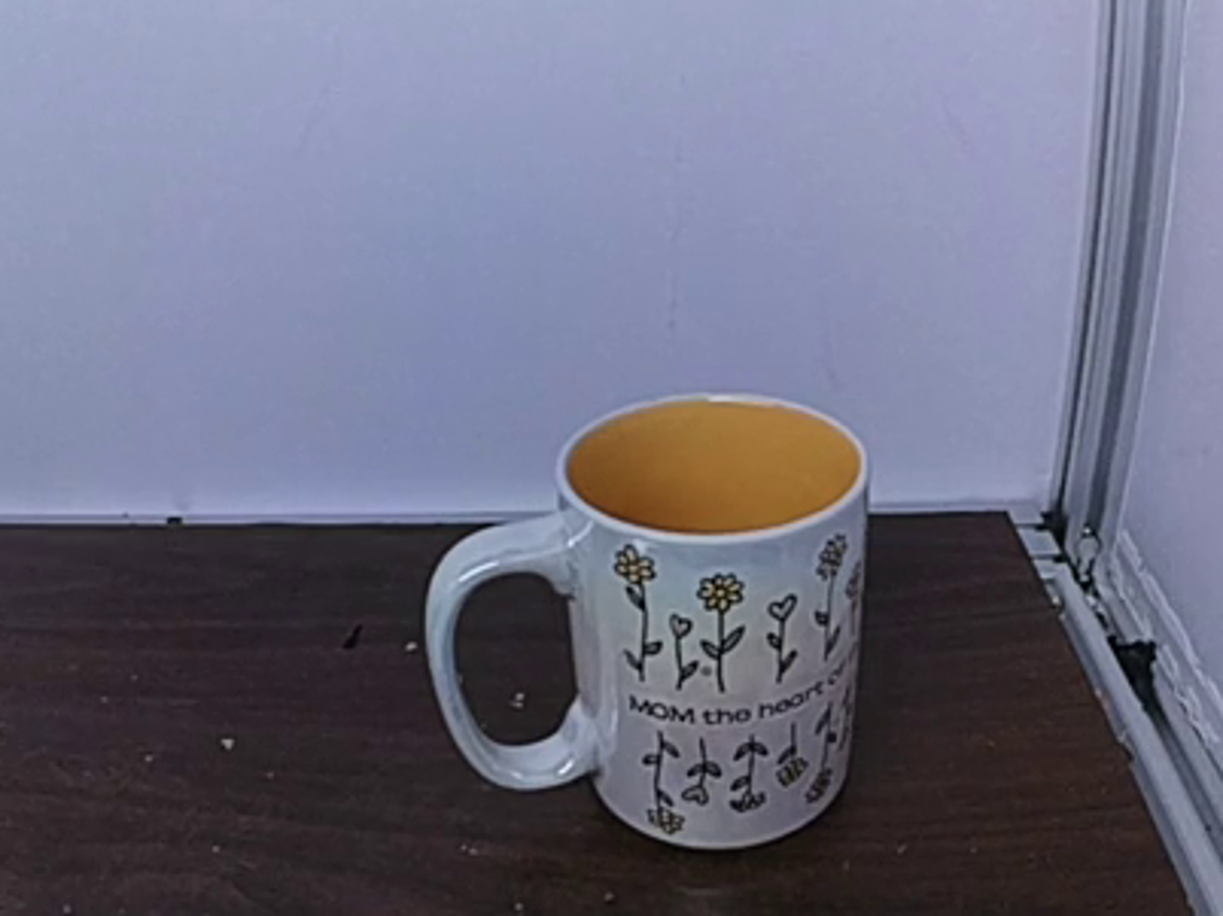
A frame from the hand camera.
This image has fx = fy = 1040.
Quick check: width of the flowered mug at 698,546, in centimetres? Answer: 11.7 centimetres, roughly.
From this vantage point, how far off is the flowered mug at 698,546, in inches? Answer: Approximately 9.8 inches.
